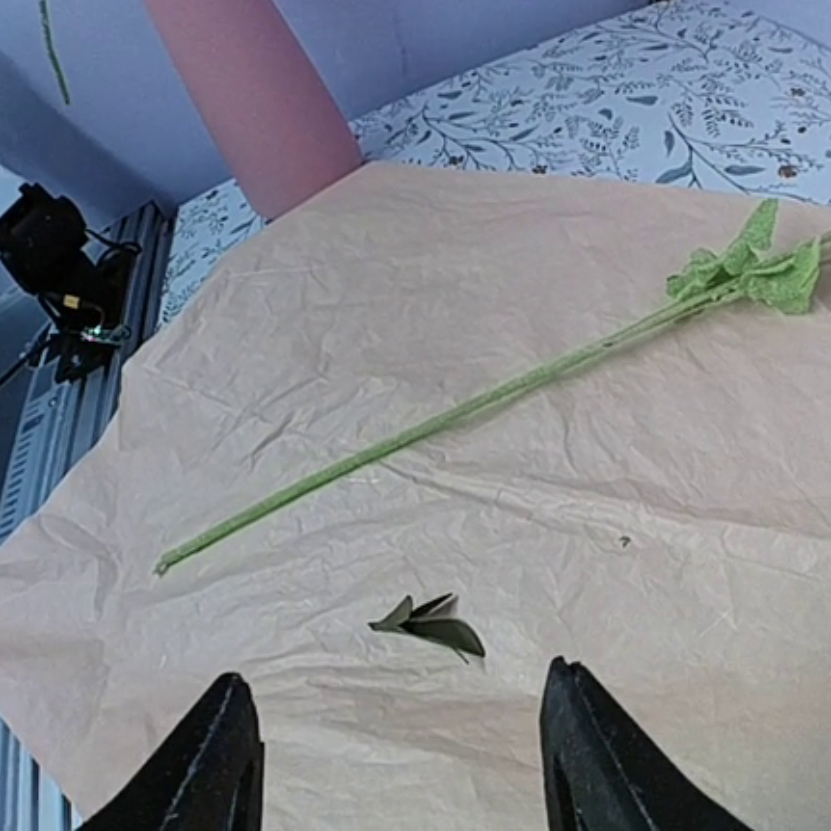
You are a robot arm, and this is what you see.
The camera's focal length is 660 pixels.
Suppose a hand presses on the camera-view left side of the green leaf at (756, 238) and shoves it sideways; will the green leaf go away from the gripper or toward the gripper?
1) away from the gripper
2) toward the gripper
1
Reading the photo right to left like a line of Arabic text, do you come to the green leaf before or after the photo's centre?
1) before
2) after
1
